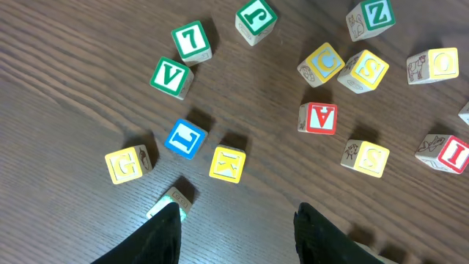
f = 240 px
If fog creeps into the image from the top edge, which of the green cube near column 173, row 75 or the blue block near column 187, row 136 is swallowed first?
the green cube
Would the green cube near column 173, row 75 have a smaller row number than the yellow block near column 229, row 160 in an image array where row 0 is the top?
yes
